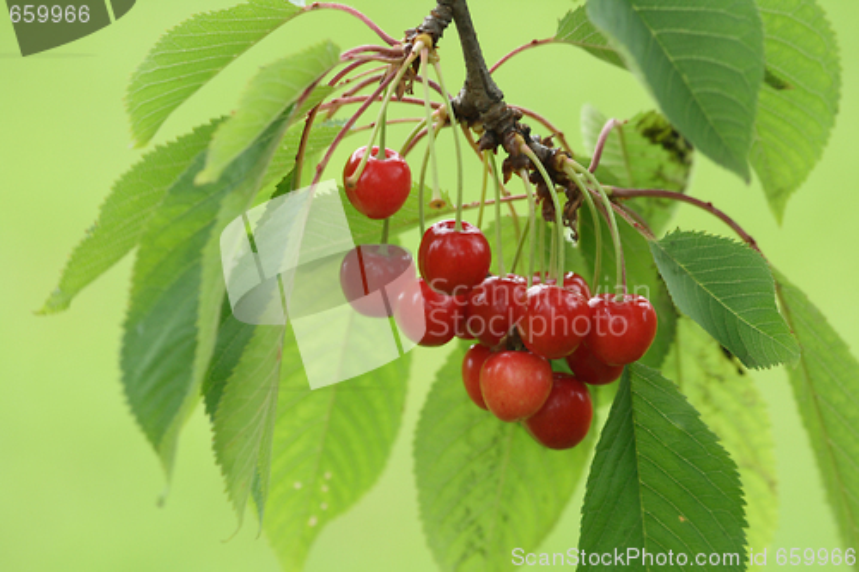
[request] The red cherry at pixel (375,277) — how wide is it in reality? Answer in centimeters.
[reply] Roughly 2.1 centimeters.
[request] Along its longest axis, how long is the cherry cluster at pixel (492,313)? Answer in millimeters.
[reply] Roughly 103 millimeters.
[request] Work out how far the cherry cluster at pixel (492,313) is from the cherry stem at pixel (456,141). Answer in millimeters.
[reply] Roughly 55 millimeters.
